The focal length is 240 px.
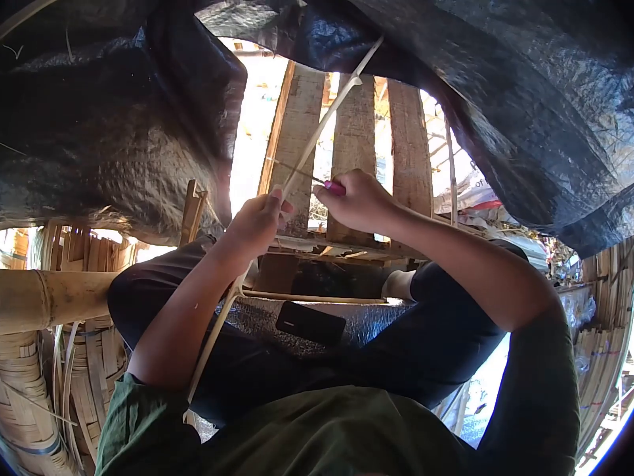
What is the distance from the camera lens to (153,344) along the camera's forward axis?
0.762 ft

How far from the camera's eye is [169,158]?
548 mm

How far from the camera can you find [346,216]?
295 millimetres

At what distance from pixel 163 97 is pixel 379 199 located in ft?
2.433

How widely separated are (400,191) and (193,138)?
27.18 inches

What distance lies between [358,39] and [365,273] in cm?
70.7

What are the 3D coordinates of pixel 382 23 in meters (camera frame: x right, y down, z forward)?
(0.140, -0.425, 0.332)

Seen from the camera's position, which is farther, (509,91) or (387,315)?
(387,315)

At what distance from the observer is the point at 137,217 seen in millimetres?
454

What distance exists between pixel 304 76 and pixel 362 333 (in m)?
0.634

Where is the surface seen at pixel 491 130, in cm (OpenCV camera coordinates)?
(44.6, -26.4, 45.1)

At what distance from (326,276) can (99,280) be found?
25.29 inches

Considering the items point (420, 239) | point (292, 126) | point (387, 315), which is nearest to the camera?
point (420, 239)

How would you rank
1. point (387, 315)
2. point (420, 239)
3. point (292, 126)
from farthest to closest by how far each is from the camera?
point (387, 315)
point (292, 126)
point (420, 239)

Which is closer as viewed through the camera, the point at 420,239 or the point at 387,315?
the point at 420,239

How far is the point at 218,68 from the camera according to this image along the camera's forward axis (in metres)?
0.499

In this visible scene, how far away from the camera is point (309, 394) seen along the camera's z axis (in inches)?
13.28

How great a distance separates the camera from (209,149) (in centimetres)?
75.7

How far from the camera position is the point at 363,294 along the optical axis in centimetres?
78.2

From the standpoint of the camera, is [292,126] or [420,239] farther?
[292,126]

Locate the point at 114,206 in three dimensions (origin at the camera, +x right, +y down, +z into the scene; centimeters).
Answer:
(-42.7, -6.5, 38.0)

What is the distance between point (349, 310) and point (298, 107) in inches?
18.97

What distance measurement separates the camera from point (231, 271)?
278mm
